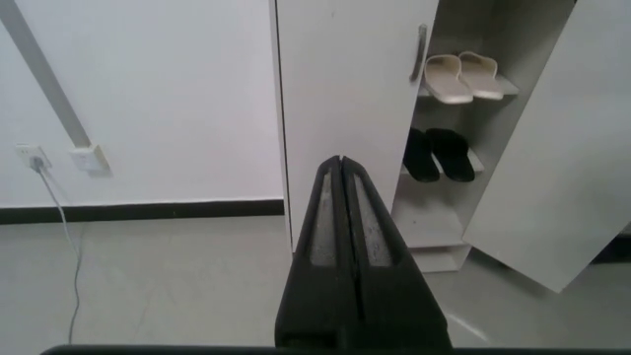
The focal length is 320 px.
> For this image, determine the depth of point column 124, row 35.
I'd say 71.7 centimetres.
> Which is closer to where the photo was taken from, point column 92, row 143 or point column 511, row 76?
Point column 511, row 76 is nearer the lens.
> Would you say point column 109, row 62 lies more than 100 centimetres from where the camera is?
no
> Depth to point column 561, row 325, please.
86.9 centimetres from the camera.
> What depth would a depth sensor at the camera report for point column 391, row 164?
I'd say 66.8 centimetres.
